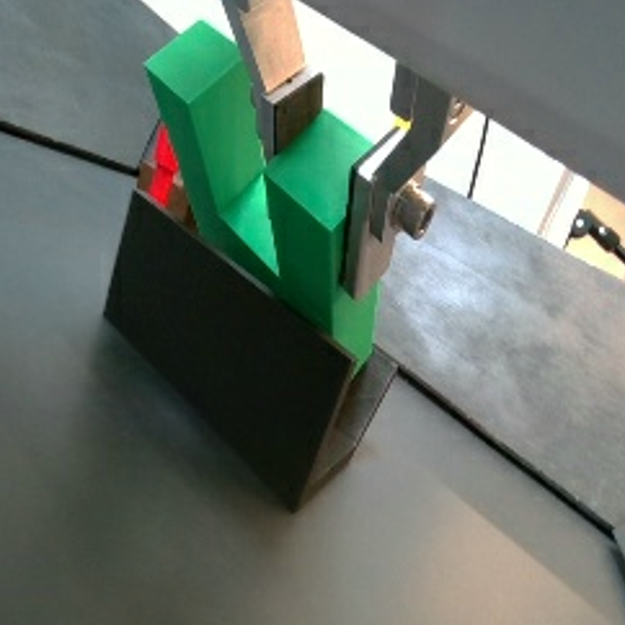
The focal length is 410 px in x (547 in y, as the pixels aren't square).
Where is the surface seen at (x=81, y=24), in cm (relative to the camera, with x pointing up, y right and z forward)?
(24.8, -26.5, 45.3)

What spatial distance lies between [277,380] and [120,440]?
0.183 ft

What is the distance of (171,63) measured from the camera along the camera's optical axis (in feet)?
0.520

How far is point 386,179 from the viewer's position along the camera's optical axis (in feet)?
0.358

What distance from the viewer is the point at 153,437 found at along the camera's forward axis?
0.141m

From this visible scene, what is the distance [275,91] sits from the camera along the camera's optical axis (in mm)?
127

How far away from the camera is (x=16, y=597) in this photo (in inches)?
3.19

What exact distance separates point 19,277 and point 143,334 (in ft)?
0.204

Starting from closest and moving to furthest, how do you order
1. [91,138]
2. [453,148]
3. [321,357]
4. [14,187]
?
[321,357] → [14,187] → [91,138] → [453,148]

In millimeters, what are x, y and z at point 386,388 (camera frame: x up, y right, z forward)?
(-30, 38, 210)

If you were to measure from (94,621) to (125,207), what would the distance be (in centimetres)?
33.3

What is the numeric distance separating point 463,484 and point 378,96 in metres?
0.630

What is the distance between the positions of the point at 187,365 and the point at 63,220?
0.162m

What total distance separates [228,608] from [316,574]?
3.4 centimetres

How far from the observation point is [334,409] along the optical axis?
0.461ft

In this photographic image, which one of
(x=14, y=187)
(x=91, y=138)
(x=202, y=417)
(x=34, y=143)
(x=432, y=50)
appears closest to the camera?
(x=432, y=50)

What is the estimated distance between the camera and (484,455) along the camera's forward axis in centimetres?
30.6

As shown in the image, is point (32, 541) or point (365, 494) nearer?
point (32, 541)

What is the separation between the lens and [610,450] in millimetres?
324

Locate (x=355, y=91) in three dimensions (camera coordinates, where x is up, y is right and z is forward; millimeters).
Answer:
(313, 80, 769)

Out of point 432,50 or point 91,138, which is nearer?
point 432,50

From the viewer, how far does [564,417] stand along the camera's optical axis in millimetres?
338

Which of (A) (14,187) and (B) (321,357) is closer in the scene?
(B) (321,357)
